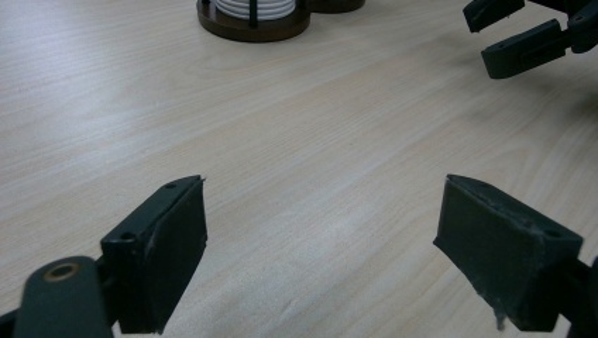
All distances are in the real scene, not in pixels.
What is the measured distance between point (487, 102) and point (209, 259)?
0.747ft

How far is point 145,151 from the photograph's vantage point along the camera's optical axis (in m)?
0.17

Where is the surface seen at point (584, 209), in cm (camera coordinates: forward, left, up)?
(16.8, -15.8, -2.2)

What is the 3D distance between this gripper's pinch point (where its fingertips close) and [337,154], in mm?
72

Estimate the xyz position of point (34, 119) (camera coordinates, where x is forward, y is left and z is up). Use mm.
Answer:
(182, 158, 30)

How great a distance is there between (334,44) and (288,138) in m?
0.14

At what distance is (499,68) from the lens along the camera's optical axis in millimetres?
196

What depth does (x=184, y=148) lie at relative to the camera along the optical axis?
0.17 metres

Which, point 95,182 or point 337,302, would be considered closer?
point 337,302

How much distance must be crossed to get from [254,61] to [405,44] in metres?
0.14

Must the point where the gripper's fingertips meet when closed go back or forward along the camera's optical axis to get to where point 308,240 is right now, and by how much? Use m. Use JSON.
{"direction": "forward", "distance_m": 0.029}

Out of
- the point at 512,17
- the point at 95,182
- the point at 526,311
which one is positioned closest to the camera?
the point at 526,311

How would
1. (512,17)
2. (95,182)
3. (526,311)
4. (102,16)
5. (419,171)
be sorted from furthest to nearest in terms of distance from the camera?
(512,17) → (102,16) → (419,171) → (95,182) → (526,311)

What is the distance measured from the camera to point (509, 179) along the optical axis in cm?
17.9

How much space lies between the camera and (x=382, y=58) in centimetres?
26.5

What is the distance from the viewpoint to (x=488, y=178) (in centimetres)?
17.9

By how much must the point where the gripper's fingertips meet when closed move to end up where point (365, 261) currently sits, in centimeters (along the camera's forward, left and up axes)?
(2.4, -2.1, -3.4)

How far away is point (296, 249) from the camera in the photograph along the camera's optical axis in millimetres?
138

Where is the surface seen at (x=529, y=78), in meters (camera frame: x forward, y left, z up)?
(0.262, -0.199, 0.079)

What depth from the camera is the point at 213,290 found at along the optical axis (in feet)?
0.41

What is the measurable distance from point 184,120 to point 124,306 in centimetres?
14.4

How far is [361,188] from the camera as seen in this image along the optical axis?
0.545 ft

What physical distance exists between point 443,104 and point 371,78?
58 mm

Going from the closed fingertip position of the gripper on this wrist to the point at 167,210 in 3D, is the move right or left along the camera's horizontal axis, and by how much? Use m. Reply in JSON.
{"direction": "left", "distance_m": 0.041}

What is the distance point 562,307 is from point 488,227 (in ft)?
0.07

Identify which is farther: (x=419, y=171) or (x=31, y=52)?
(x=31, y=52)

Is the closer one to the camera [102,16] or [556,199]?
[556,199]
